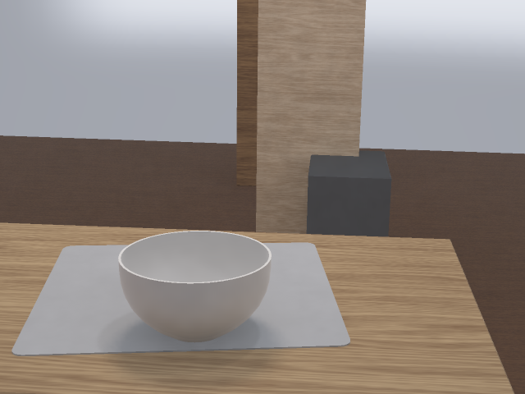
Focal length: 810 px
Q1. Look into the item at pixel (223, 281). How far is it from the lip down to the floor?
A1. About 8.7 centimetres

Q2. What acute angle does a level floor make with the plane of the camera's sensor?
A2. About 74°

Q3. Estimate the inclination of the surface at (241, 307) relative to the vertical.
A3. About 16°

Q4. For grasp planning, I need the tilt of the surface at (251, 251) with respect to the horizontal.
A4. About 86°

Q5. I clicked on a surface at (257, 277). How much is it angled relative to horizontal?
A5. About 89°

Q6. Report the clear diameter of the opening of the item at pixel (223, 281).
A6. About 16.1 centimetres

